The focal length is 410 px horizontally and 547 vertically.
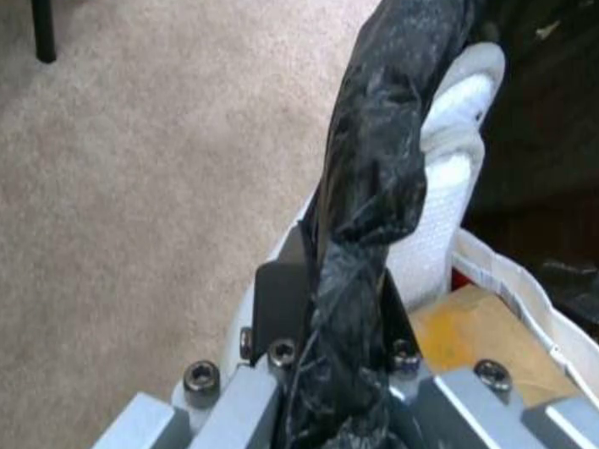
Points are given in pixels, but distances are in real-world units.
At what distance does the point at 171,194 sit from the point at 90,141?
4.60 inches

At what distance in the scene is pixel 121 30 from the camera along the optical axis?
65.6cm

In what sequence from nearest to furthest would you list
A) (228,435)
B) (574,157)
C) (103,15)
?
(228,435) → (574,157) → (103,15)

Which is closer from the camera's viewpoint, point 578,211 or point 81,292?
point 578,211

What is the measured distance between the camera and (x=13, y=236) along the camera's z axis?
1.463ft

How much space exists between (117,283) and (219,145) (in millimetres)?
228

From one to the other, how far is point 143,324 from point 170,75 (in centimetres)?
32.6

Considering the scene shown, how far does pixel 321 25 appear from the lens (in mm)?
888

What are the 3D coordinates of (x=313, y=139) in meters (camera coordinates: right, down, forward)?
(0.022, -0.107, 0.712)

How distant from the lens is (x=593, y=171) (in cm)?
21.1

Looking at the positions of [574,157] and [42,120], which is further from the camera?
[42,120]

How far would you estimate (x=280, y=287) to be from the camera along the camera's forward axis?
0.388 feet

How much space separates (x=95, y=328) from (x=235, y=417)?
0.418 meters

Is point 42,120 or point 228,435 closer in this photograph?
point 228,435

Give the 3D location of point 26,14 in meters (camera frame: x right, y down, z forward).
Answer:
(-0.401, -0.231, 0.597)

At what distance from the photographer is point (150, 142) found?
22.76 inches

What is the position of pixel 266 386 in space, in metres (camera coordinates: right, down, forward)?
(-0.007, 0.026, 0.088)

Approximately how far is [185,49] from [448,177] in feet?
2.038

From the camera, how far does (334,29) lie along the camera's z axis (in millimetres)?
899

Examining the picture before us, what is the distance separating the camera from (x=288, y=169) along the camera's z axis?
0.657 meters

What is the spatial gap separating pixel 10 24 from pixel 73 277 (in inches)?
12.93

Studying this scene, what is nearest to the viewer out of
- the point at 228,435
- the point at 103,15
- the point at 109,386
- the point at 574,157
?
the point at 228,435

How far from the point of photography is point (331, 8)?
934 millimetres
